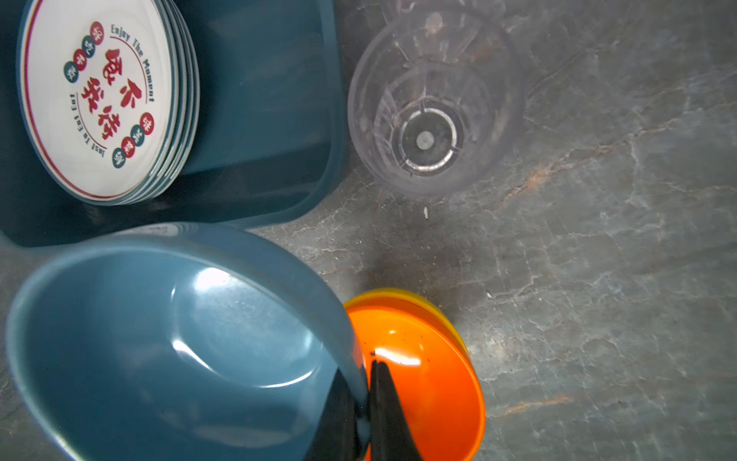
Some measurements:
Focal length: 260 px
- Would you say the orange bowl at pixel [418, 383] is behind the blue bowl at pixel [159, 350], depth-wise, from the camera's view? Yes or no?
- Yes.
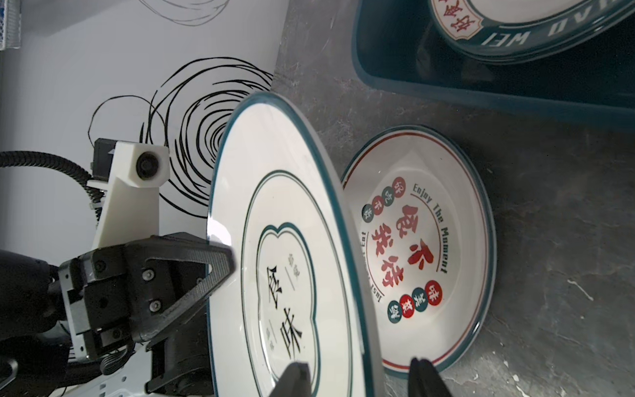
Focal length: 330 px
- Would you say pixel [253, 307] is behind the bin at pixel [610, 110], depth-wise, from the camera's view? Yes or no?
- Yes.
